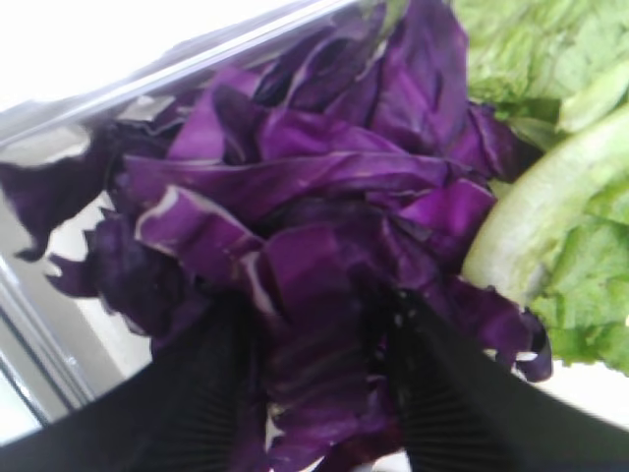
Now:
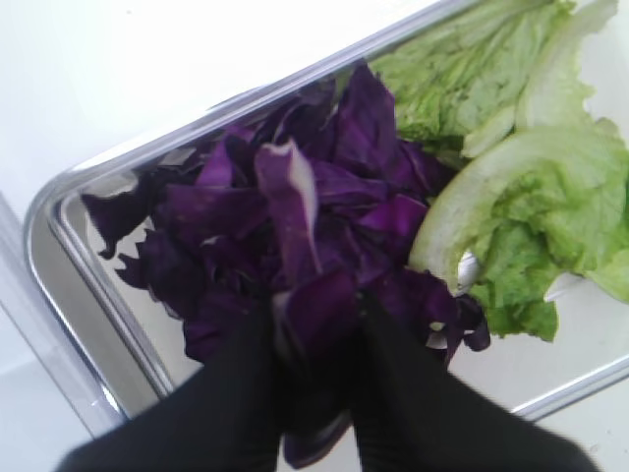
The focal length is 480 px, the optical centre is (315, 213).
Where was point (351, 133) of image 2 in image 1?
[401, 87]
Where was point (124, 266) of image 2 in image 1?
[58, 272]
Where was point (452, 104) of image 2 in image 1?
[549, 52]
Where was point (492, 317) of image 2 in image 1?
[556, 337]
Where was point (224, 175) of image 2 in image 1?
[213, 141]
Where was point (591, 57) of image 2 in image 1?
out of view
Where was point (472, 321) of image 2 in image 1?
[532, 344]
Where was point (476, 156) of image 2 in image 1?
[579, 131]
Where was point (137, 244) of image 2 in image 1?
[84, 232]
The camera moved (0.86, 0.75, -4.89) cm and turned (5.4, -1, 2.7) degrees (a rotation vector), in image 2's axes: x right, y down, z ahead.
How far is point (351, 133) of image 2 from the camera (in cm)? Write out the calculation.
In image 1: (401, 87)
Lens distortion: small
Without the rotation = (401, 87) rotated by (-5.4, 1, -2.7) degrees = (403, 130)
Shift in x = 403 - 351 = 52 px
Pixels from centre = 403 - 315 = 88 px
Depth = (focal length × move right - pixels from centre × move ahead) / shift = (480 × 0.86 - 88 × (-4.89)) / 52 = (412.8 - (-430.32)) / 52 = 843.12 / 52 = 16.2 cm
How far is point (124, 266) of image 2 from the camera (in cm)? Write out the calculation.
In image 1: (58, 272)
Lens distortion: small
Without the rotation = (58, 272) rotated by (-5.4, 1, -2.7) degrees = (68, 330)
Shift in y = 330 - 266 = 64 px
Pixels from centre = 330 - 213 = 117 px
Depth = (focal length × move down - pixels from centre × move ahead) / shift = (480 × 0.75 - 117 × (-4.89)) / 64 = (360 - (-572.13)) / 64 = 932.13 / 64 = 14.6 cm
